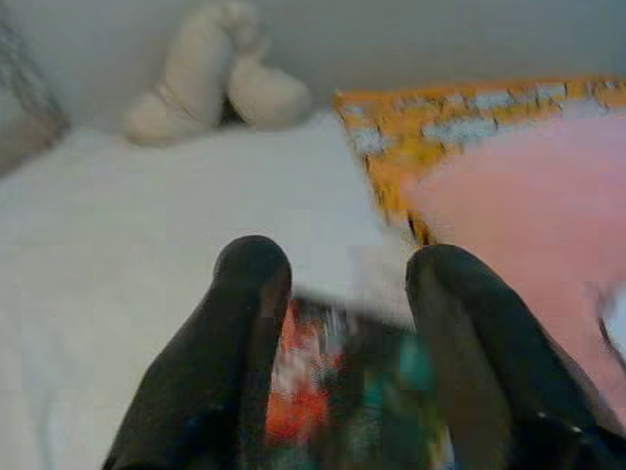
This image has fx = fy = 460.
Tell me how far it is between the surface at <491, 114> and the spot at <344, 398>. Answer: Just about 85.4 cm.
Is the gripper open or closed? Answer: It is open.
What distance separates the spot at <344, 398> from the camera? Answer: Depth: 31.5 cm.
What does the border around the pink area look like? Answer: It is orange-yellow with patchy pale grey markings.
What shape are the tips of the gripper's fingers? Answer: Rounded.
closest to cam between the surface at <317, 466> and the surface at <491, 114>? Answer: Should be the surface at <317, 466>.
From the camera's point of view, is the surface at <594, 88> more than 300 cm away? Reply YES or NO. Answer: NO
